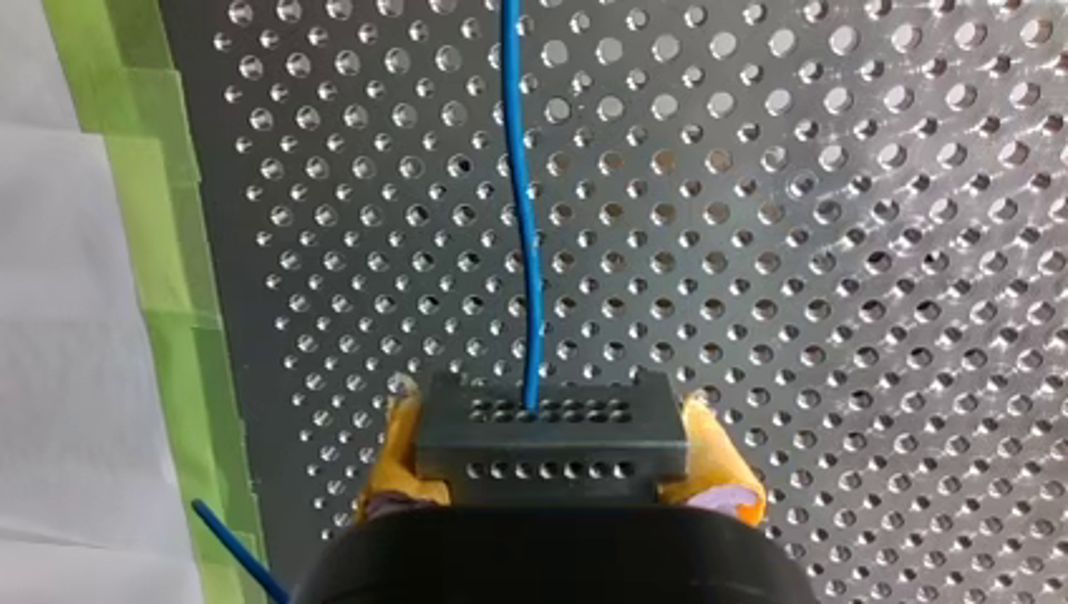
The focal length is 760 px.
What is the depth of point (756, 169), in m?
0.283
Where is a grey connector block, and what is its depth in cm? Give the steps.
Location: (588, 451)
Endpoints: (416, 442), (683, 436)
Apparent span = √((683 - 416)² + (442 - 436)²) = 267 px
Actual span ≈ 4.0 cm
Distance from the camera = focal length × actual span / apparent span = 760 × 4.0 / 267 = 11.4 cm
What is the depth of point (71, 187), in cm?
33.5
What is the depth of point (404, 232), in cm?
31.7
